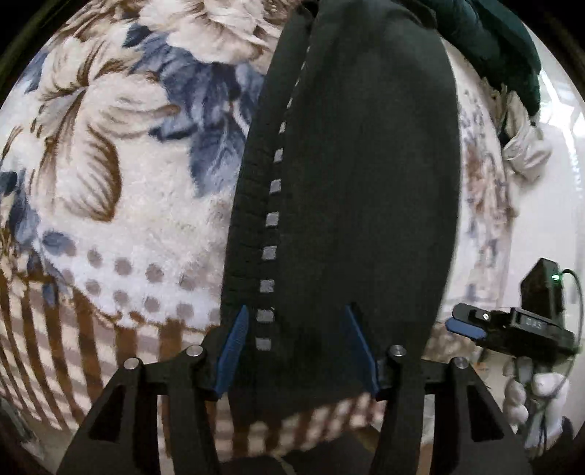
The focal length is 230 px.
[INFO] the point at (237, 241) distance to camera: 0.143 metres
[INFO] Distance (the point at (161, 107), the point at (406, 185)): 0.233 metres
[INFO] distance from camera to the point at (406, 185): 0.209 metres
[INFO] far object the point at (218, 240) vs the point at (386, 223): the point at (386, 223)
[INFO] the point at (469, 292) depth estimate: 0.332 metres
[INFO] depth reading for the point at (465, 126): 0.293 metres
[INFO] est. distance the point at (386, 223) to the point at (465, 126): 0.344 metres
